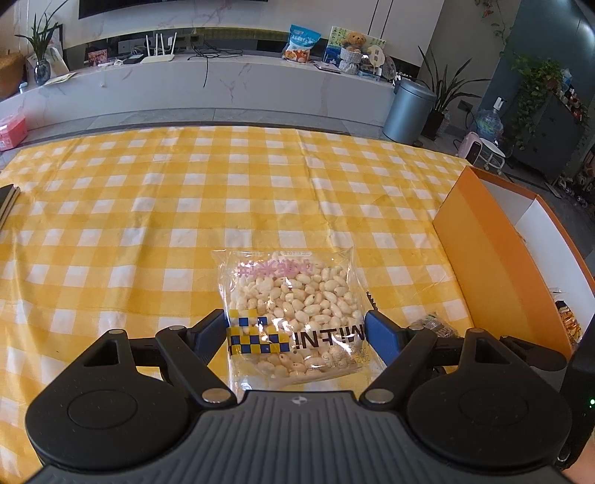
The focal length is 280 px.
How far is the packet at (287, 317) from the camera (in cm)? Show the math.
Physical span: about 7.2 cm
Edges: (228, 323), (363, 310)
Span in pixels = sqrt((363 - 228)^2 + (323 - 310)^2) = 136 px
Distance from the camera = focal length * physical span / span in pixels = 280 * 7.2 / 136 = 14.8 cm
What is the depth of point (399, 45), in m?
1.526
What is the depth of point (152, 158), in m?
0.396
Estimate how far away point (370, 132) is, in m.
1.674
